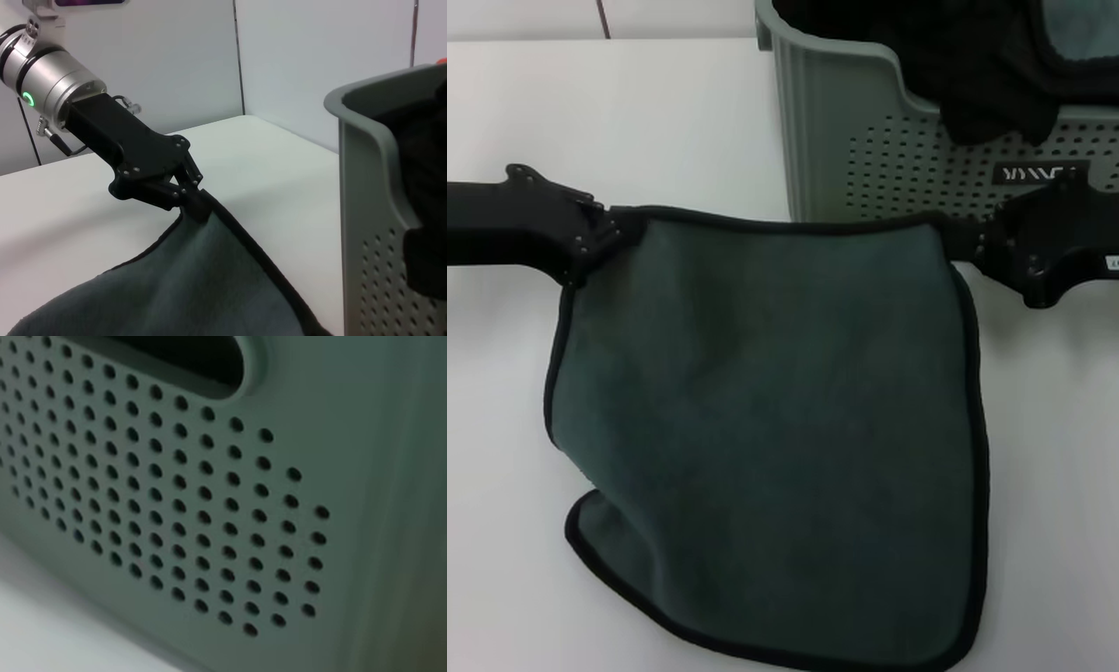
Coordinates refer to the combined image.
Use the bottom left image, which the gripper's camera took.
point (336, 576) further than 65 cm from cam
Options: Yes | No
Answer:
No
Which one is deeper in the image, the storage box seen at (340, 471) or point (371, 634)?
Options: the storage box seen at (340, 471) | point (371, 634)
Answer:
point (371, 634)
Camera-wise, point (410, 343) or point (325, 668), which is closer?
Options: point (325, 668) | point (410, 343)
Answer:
point (410, 343)
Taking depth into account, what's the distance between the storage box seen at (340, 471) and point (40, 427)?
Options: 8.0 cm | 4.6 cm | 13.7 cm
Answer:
13.7 cm
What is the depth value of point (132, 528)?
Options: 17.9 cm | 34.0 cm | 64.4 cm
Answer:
34.0 cm
